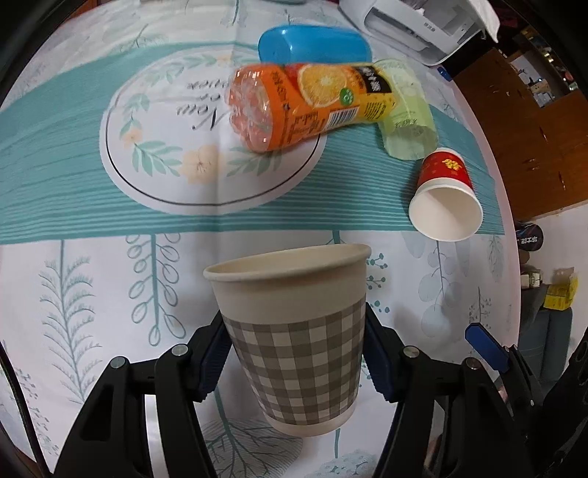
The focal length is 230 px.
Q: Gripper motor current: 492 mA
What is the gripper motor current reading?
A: 492 mA
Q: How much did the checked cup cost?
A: I can't tell the checked cup's price from the photo.
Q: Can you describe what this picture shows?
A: A black gripper is around a checked paper cup above a table with a leafy-patterned cover, where an orange bottle and several other colourful containers lie on their sides.
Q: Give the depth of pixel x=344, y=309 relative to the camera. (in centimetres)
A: About 7.3 cm.
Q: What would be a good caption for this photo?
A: A gripper at work over a table of cups and a bottle.
